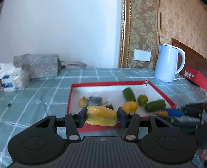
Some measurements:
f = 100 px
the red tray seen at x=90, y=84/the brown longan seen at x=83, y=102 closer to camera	the brown longan
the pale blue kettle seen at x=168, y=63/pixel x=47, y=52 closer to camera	the pale blue kettle seen at x=168, y=63
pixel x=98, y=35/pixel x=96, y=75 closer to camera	pixel x=96, y=75
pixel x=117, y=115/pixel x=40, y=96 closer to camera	pixel x=117, y=115
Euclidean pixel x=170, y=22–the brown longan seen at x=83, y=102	117.3 cm
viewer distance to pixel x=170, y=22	68.3 cm
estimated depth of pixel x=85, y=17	61.0 cm
